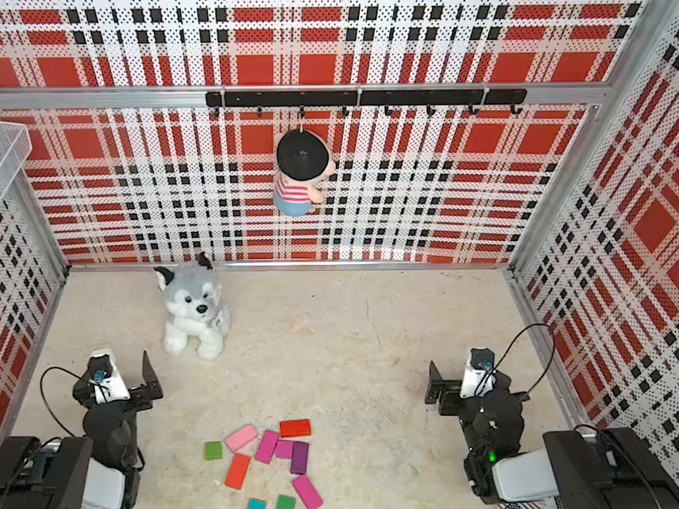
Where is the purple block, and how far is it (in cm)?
(299, 461), 91.3 cm
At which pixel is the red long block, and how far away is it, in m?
(240, 465), 0.899 m
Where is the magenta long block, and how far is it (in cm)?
(267, 444), 93.7 cm
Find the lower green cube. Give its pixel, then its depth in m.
(285, 506), 0.857 m
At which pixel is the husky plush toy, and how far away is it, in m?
(198, 315), 0.946 m
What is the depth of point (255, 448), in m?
0.929
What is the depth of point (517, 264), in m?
1.247
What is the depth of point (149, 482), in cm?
89.3
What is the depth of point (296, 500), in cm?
86.8
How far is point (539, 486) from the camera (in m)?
0.598
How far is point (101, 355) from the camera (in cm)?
76.3
